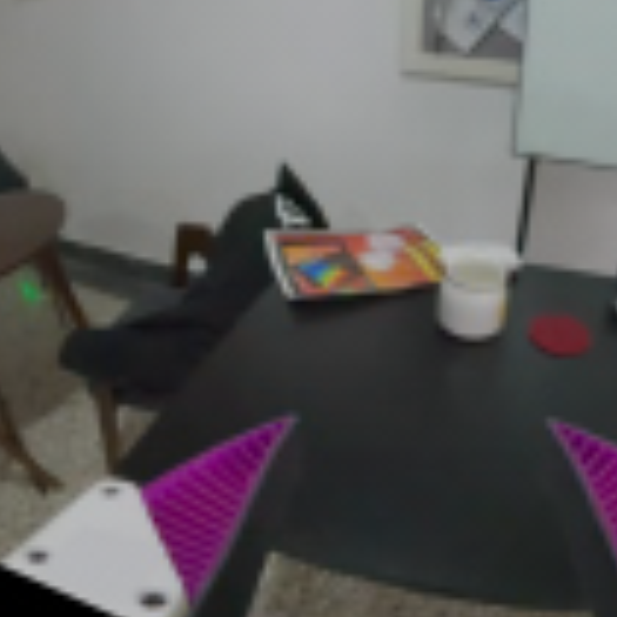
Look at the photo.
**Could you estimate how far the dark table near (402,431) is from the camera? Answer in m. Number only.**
0.54

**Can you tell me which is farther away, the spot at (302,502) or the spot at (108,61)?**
spot at (108,61)

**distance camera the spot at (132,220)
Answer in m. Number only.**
2.23

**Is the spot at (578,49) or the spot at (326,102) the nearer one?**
spot at (578,49)

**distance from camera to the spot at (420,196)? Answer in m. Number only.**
1.61

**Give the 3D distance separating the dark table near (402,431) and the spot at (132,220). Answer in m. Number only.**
1.99

